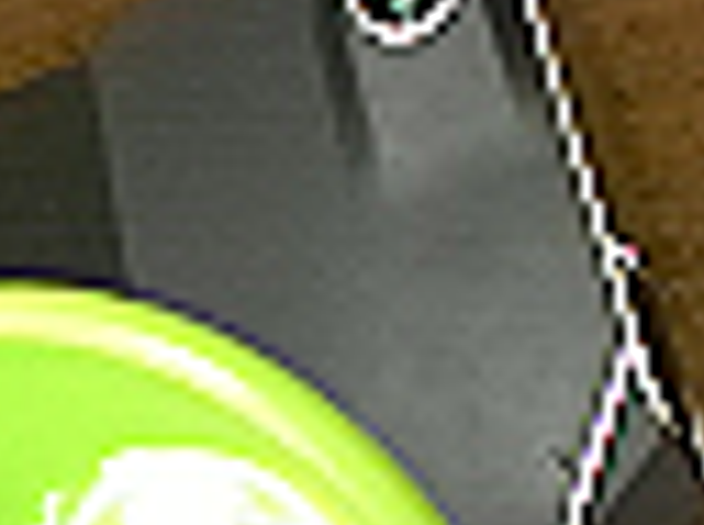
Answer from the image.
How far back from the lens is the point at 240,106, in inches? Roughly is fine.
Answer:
20
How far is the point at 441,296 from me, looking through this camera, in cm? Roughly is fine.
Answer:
45
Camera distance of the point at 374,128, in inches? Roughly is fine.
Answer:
19
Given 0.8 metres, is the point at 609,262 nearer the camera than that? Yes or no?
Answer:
yes
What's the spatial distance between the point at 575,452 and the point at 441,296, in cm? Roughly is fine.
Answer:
9
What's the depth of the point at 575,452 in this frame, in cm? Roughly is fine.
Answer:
42
